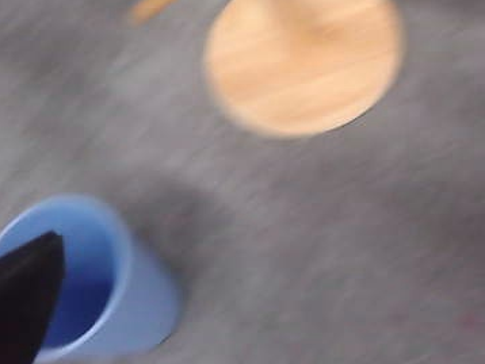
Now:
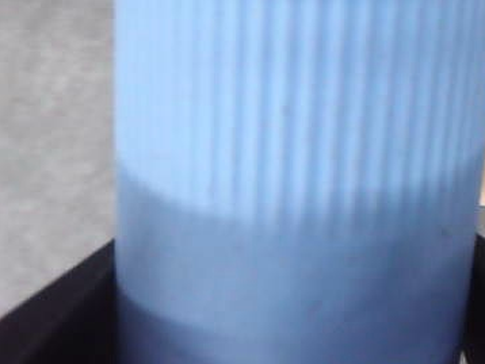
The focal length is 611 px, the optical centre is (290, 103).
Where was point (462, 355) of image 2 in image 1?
on the gripper
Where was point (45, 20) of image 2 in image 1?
out of view
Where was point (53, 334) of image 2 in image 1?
on the gripper
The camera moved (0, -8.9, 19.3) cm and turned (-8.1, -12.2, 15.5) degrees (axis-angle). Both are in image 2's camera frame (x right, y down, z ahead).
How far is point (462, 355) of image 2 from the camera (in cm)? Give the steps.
Same point in image 1: it moves with the camera, so can't triangulate
Depth by eye ≈ 8.5 cm
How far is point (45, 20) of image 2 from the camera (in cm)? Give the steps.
Same point in image 1: out of view, so can't triangulate
Depth by eye ≈ 41.9 cm
